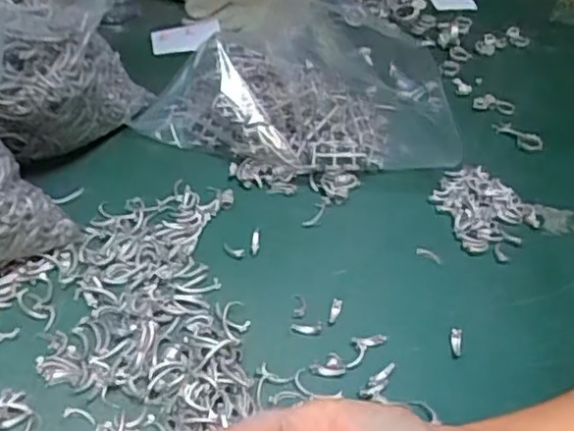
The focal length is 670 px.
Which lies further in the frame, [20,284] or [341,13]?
[341,13]

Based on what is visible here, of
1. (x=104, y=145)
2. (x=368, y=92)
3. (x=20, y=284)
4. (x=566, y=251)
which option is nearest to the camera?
(x=20, y=284)

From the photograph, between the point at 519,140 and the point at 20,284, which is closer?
the point at 20,284

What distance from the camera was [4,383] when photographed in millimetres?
401

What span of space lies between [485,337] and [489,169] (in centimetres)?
18.7

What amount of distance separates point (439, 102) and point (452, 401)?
0.33m

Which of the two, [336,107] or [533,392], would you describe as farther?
[336,107]

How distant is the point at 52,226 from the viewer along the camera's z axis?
47.2 centimetres

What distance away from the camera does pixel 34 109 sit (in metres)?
0.49

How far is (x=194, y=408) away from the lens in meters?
0.39

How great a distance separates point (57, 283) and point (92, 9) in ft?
0.68

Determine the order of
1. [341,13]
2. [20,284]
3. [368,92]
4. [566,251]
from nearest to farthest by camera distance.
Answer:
[20,284] < [566,251] < [368,92] < [341,13]

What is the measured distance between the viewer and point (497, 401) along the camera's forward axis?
16.21 inches

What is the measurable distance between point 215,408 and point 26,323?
0.14m

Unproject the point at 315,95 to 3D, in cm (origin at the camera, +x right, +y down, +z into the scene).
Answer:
(2.4, -10.1, 56.1)

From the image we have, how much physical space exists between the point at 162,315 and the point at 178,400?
0.07 m

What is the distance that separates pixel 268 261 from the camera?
0.49 meters

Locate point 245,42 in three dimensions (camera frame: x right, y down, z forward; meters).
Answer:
(-0.038, -0.162, 0.623)

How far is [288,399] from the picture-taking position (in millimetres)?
406

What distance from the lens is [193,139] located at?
59.4 centimetres

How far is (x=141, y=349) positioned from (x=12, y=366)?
0.252 feet

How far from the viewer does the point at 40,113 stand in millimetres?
498

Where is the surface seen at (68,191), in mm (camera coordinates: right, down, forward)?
(-172, -19, 531)
